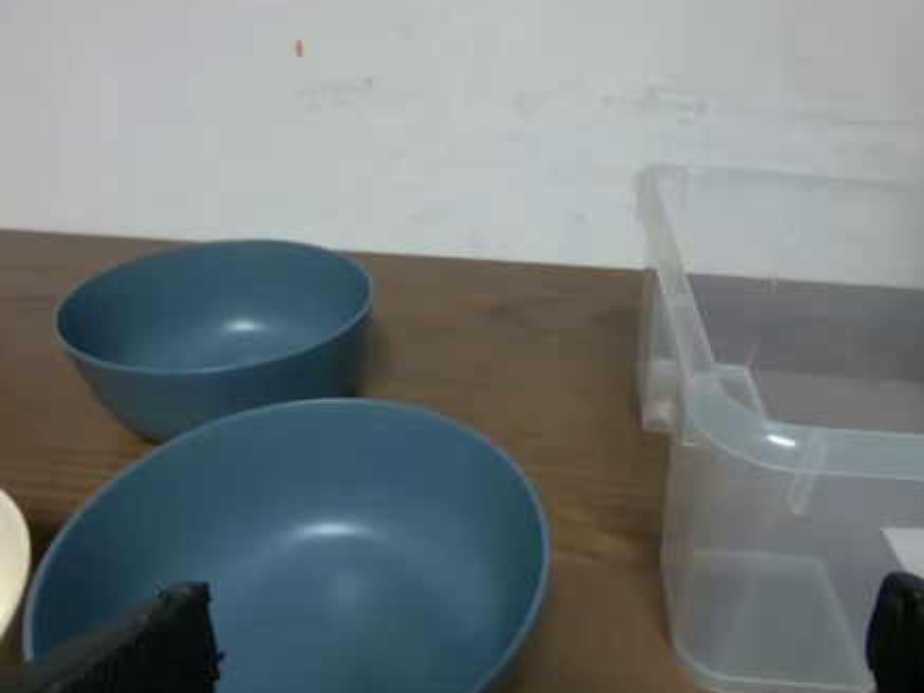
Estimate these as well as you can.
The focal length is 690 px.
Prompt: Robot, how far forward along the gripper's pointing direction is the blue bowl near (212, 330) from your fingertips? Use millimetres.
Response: Approx. 354 millimetres.

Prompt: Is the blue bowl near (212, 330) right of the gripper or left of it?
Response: I'm going with left.

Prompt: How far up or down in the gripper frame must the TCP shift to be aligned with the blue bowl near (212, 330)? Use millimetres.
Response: Move 106 millimetres down.

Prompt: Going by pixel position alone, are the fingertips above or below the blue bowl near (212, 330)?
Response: In the camera image, the fingertips are below the blue bowl near (212, 330).

